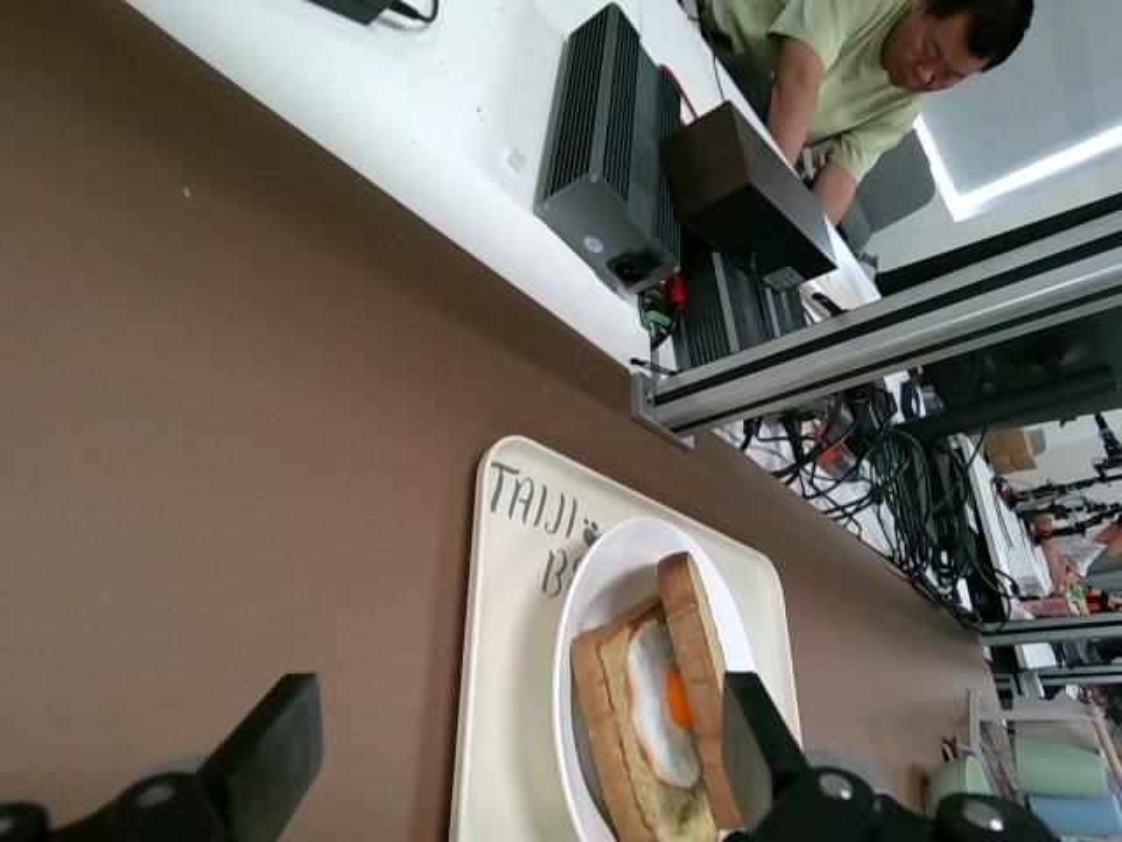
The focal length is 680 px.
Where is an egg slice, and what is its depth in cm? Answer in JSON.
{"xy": [668, 746], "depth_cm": 37.7}
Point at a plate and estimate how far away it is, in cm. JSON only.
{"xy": [617, 577], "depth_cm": 42.5}
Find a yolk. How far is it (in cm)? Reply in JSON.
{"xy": [675, 688], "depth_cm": 39.1}
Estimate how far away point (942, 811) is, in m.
0.10
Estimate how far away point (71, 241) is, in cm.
25.5
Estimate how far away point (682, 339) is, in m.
0.64
